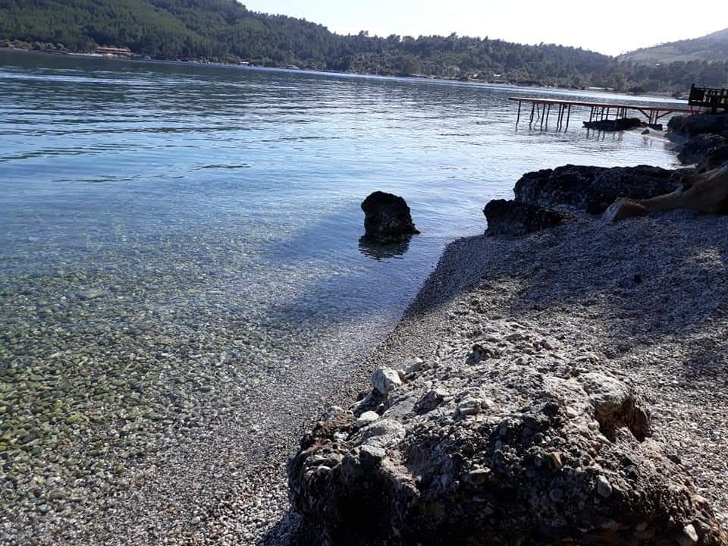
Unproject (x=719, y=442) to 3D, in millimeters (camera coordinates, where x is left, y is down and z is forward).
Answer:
(-3055, 1458, 5070)

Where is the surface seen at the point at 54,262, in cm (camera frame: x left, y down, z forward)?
(644, -21, 1228)

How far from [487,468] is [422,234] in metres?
14.0

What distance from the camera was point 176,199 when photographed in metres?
19.4

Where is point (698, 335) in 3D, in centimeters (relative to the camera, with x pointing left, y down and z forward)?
(-421, 79, 741)

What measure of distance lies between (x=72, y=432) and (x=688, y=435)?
20.7 ft

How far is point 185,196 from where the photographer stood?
65.8 feet

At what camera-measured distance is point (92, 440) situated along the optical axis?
6.50 meters

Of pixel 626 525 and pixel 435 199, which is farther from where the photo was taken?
pixel 435 199

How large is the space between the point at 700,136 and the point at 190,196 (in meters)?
33.3

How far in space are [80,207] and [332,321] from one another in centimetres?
1120

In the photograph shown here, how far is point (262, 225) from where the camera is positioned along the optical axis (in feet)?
55.4

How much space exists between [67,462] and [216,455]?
4.94 ft

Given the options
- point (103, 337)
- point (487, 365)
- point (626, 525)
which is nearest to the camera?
point (626, 525)

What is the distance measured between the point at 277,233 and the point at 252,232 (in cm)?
67

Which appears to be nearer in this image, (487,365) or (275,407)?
(487,365)

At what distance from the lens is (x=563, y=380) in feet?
13.6

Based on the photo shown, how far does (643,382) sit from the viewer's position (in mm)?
6414

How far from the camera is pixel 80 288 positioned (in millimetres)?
10977

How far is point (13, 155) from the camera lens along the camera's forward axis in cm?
2511

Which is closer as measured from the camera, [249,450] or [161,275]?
[249,450]

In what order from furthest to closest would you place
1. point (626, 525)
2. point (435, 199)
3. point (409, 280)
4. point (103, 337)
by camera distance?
point (435, 199)
point (409, 280)
point (103, 337)
point (626, 525)

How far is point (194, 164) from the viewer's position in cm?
2683
